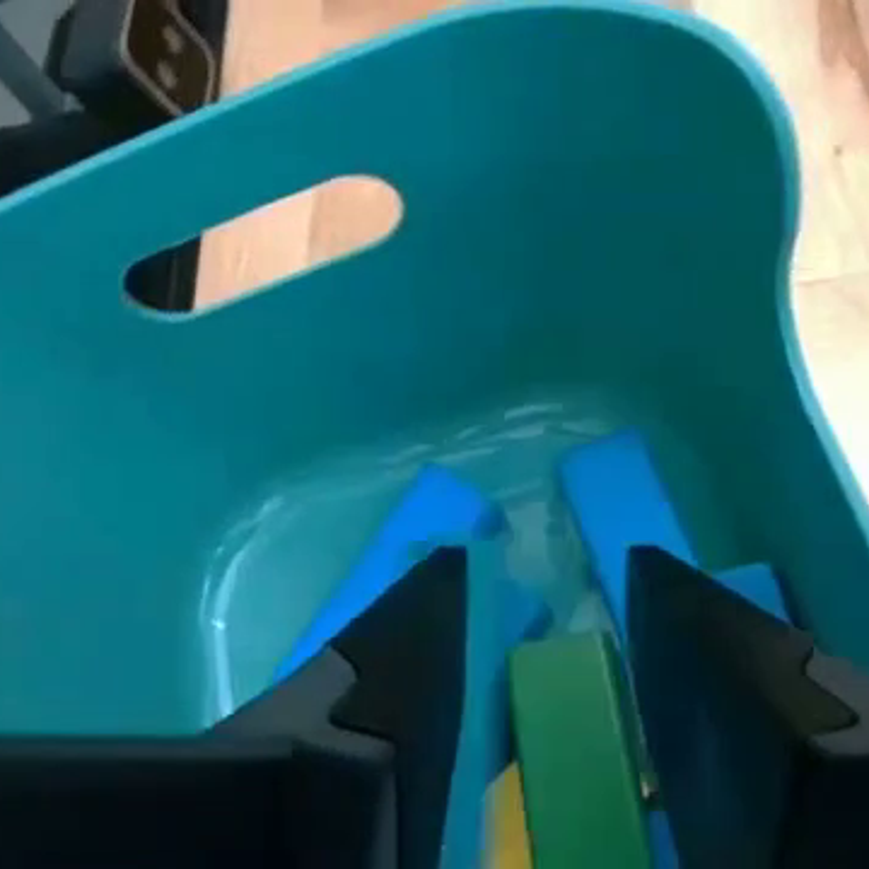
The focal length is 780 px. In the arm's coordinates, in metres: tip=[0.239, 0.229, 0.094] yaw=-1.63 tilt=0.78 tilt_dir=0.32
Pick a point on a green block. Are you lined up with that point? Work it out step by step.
Green block: pixel (573, 713)
Where the gripper would land if lowered vertically: (648, 640)
Gap right in the image ≈ -0.012 m
Gap up in the image ≈ -0.018 m
Image right, in the arm's axes = (cos(yaw), sin(yaw)) = (cos(-1.63), sin(-1.63)) = (-0.059, -0.998)
Image up, in the arm's axes = (-sin(yaw), cos(yaw)) = (0.998, -0.059)
Move = gap right * image right + gap up * image up = -0.012 * (-0.059, -0.998) + (-0.018) * (0.998, -0.059) = (-0.017, 0.013) m
Target = tip + move = (0.239, 0.229) + (-0.017, 0.013) = (0.222, 0.242) m
Length of the move = sqrt((-0.017)^2 + 0.013^2) = 0.021 m
Lined up (within 0.02 m)? 0.021 >= 0.02, so no
